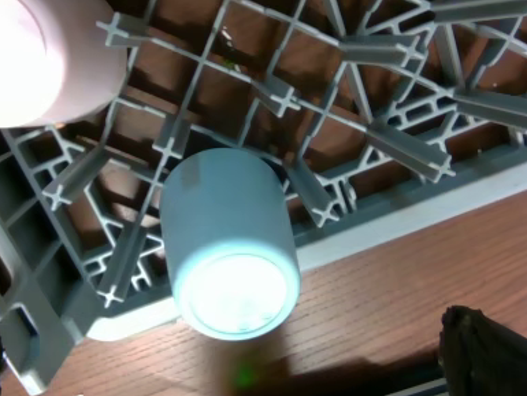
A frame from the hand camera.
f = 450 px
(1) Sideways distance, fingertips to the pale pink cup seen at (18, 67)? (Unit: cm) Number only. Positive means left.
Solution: +7.1
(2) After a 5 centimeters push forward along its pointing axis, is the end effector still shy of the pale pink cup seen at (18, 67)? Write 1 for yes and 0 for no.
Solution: 1
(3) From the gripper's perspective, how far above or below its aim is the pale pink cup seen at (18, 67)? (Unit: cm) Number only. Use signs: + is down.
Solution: -4.3
